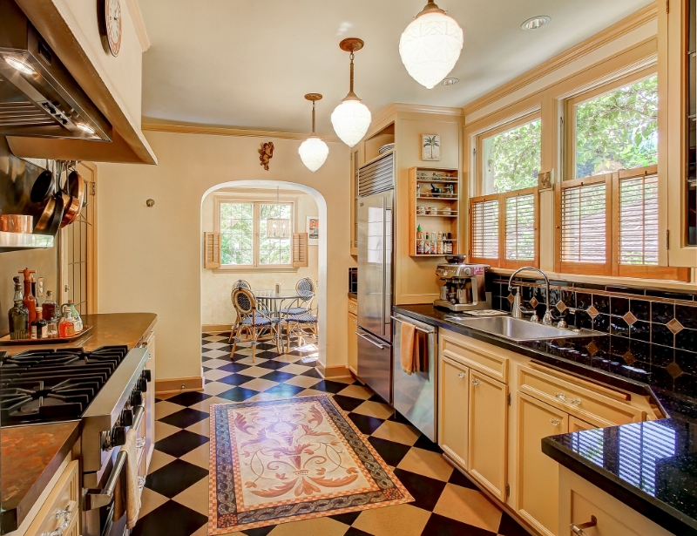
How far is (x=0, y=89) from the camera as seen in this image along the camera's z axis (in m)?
1.23

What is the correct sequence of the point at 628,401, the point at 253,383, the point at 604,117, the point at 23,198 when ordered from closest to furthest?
the point at 628,401
the point at 23,198
the point at 604,117
the point at 253,383

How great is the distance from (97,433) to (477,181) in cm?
324

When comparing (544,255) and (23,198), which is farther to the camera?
(544,255)

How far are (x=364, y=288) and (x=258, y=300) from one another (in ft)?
8.53

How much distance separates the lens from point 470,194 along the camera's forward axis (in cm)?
368

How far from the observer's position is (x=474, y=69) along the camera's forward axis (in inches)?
115

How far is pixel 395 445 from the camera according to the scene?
10.0 feet

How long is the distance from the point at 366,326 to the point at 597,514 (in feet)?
10.1

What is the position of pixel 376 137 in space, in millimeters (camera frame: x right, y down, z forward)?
(280, -1293, 4301)

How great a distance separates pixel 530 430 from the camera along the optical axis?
2025mm

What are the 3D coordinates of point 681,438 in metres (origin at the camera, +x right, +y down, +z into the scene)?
(0.85, 0.43, 1.11)

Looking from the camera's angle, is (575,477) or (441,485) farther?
(441,485)

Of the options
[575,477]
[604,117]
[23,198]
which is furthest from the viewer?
[604,117]

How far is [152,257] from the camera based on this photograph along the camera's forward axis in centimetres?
410

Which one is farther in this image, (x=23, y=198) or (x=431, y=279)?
(x=431, y=279)

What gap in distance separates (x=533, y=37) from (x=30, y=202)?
2.85 m

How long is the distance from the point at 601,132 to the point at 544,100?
1.54 ft

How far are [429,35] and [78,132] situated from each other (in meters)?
1.40

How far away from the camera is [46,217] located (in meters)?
2.28

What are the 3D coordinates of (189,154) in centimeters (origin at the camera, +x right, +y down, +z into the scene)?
(-152, -108, 416)

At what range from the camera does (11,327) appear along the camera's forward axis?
2111 millimetres

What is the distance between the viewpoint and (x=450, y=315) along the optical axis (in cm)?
304
